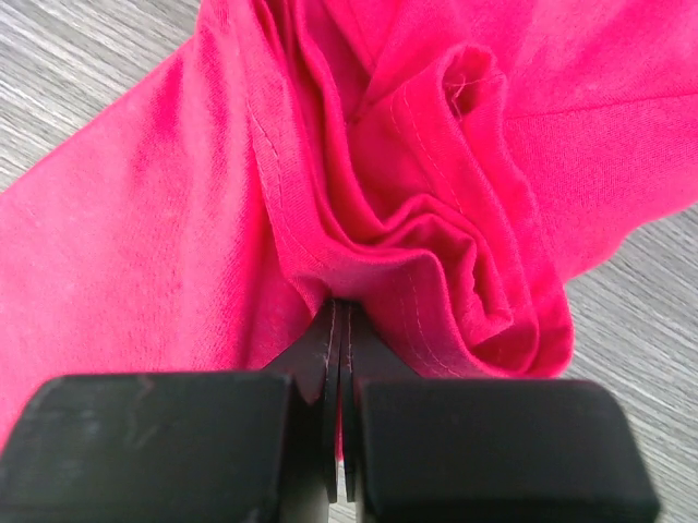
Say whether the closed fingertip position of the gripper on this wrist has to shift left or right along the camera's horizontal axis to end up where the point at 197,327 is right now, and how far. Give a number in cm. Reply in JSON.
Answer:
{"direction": "left", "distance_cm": 4.3}

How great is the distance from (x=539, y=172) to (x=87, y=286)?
147 millimetres

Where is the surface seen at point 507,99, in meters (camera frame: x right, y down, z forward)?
(0.047, -0.048, 0.127)

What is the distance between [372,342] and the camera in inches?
4.09

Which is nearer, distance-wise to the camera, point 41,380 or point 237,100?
point 237,100

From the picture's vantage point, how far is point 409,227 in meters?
0.119

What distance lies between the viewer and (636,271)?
157 mm

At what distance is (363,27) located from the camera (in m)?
0.123

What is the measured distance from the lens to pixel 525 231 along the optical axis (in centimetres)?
12.8

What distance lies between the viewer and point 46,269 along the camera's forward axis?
5.40 inches

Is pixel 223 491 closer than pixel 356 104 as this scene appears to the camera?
Yes

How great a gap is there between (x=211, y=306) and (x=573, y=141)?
12.0 cm

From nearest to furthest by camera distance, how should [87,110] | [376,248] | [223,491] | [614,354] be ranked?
[223,491], [376,248], [87,110], [614,354]

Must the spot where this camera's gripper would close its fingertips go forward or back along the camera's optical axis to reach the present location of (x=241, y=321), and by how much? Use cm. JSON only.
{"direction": "back", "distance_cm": 2.2}

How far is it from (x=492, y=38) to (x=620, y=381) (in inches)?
5.38

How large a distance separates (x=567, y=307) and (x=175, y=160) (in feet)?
0.430

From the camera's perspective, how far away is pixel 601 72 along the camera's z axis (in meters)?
0.127

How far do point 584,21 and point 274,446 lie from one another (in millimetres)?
145

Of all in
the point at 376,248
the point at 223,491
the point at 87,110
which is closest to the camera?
the point at 223,491

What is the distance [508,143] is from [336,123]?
0.053 metres

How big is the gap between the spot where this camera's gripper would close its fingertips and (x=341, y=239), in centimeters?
4.2

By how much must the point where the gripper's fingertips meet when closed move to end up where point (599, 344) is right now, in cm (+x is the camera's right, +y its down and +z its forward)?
(9.8, 1.4, 1.3)

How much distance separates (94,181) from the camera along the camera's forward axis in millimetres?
133

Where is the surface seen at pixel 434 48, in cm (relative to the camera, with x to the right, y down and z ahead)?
(2.4, -6.0, 11.9)

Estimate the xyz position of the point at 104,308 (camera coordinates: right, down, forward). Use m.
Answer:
(-0.080, 0.016, 0.138)

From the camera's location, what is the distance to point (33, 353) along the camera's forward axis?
0.141 metres

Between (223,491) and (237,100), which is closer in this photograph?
(223,491)
